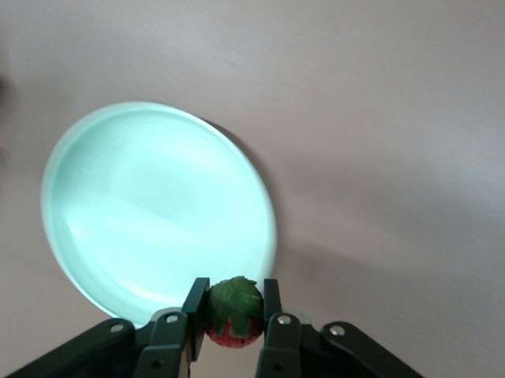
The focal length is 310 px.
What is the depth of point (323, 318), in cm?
27.4
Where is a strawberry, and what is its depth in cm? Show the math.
Position in the image: (234, 315)
Edges: (234, 277), (234, 347)
Size in the image = 347 − 277 = 70 px
Physical size ≈ 3.1 cm
Distance from the camera = focal length × physical size / size in the image = 310 × 3.1 / 70 = 13.7 cm
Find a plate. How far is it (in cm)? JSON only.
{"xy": [118, 198], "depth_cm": 27.4}
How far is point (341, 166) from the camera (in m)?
0.241
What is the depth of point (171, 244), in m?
0.276
